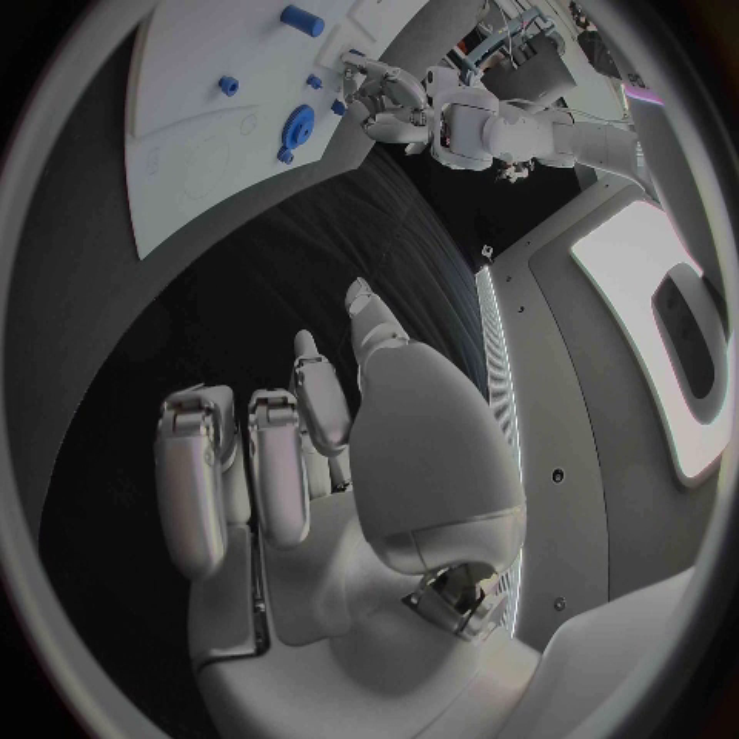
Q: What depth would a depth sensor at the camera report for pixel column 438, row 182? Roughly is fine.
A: about 2.4 m
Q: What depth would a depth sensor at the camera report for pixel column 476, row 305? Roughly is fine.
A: about 2.4 m
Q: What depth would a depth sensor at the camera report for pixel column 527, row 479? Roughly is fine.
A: about 1.1 m
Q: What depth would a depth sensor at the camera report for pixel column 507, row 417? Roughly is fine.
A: about 1.4 m
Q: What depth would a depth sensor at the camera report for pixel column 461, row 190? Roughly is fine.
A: about 2.4 m
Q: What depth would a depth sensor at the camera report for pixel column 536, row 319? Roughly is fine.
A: about 1.6 m
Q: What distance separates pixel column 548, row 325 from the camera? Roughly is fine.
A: about 1.5 m
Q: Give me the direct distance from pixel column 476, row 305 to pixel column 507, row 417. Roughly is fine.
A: about 1.4 m
